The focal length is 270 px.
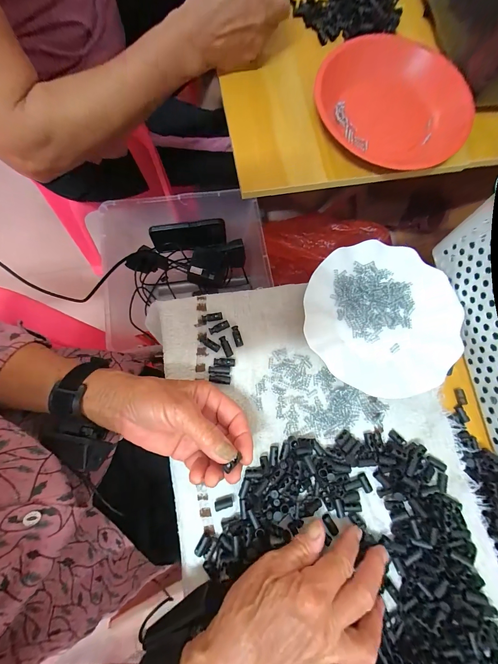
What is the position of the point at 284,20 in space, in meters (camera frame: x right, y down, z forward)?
(0.042, -0.368, 0.321)

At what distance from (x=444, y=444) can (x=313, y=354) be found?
17.5 centimetres

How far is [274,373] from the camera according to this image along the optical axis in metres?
0.32

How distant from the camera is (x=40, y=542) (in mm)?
246

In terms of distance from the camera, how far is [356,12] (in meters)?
0.38

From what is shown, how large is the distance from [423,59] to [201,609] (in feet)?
2.09

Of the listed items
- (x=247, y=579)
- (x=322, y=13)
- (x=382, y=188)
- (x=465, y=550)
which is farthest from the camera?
(x=382, y=188)

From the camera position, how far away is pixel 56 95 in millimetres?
289

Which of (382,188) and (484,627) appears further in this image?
(382,188)

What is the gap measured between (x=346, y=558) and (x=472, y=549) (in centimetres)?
13.6

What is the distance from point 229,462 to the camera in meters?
0.23

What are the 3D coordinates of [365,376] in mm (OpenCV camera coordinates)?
(131, 50, 305)

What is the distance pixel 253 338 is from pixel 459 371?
0.26 m

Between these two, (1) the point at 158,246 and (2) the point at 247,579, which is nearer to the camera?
(2) the point at 247,579

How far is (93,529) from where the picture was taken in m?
0.31

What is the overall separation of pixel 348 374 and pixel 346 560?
17.0cm

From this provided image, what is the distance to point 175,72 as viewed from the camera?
311mm

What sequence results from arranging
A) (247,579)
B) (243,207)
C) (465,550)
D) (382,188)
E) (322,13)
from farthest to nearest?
(382,188) → (243,207) → (322,13) → (465,550) → (247,579)

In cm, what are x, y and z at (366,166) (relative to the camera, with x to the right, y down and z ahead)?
(14.5, -20.4, 33.6)

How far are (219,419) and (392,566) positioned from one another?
24.3cm

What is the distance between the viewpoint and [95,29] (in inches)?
15.53

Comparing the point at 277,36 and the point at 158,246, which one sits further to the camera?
the point at 158,246

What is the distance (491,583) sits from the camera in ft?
0.87
